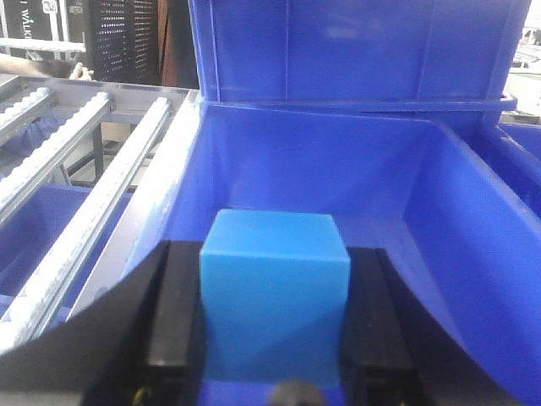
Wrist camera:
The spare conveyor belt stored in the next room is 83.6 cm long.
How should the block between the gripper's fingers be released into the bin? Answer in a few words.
Lower it, then open gently.
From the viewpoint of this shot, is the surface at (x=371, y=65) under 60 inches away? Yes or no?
yes
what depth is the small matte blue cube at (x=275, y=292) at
3.8 inches
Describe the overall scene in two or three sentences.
A gripper with dark fingers holds a block in front of an open plastic bin. Metal rails run along the left side, and more bins can be seen around the main one. A dark perforated panel stands in the background at the upper left.
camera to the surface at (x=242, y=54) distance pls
23.2 inches
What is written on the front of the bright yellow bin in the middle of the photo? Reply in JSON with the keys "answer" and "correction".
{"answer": null, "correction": "The bin in the middle is blue, not yellow, and no writing is visible on it."}
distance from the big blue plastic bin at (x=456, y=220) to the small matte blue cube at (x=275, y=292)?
18.8 inches
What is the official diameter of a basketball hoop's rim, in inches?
A regulation basketball rim is 18 inches in diameter.
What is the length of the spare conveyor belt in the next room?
The spare conveyor belt is 83.6 cm long.
